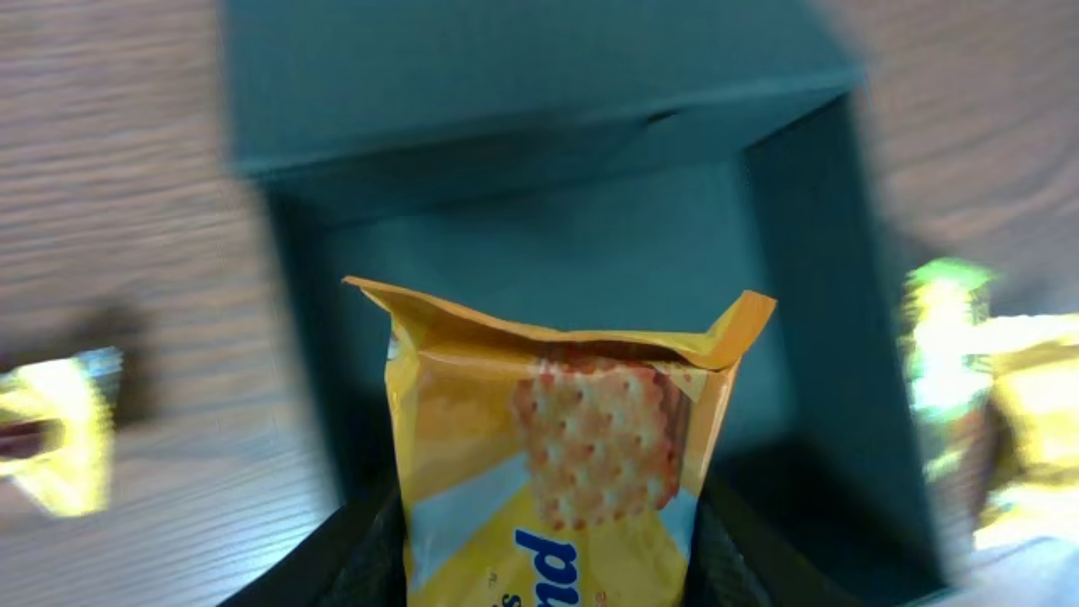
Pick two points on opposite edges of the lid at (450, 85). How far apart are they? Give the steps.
True span ≈ 19.2 cm
Edges: (230, 85), (850, 85)
Span in pixels = 850 - 230 = 620 px
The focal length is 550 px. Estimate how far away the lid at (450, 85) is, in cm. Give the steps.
Distance = focal length × true span / span in pixels = 550 × 19.2 / 620 = 17.0 cm
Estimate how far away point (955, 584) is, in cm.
18.8
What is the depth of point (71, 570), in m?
0.20
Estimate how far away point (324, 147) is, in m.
0.14
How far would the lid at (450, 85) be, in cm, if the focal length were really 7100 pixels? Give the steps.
Distance = focal length × true span / span in pixels = 7100 × 19.2 / 620 = 219.9 cm
